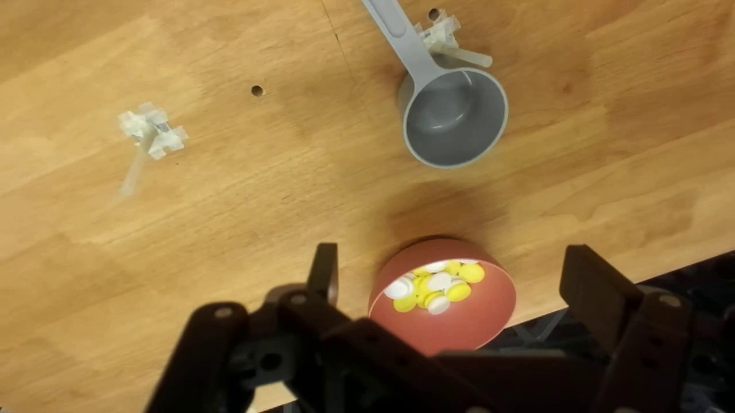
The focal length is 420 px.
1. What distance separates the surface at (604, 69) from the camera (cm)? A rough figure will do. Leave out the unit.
39
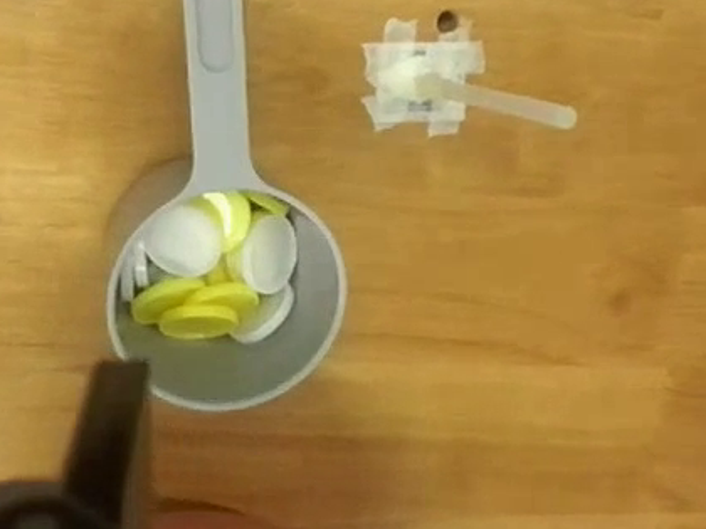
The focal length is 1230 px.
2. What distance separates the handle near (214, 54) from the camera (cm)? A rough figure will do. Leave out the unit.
40
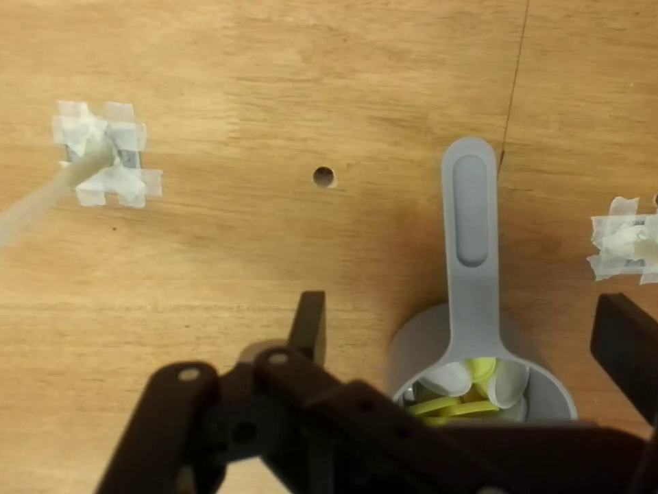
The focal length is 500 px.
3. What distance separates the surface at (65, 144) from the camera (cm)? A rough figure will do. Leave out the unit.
23
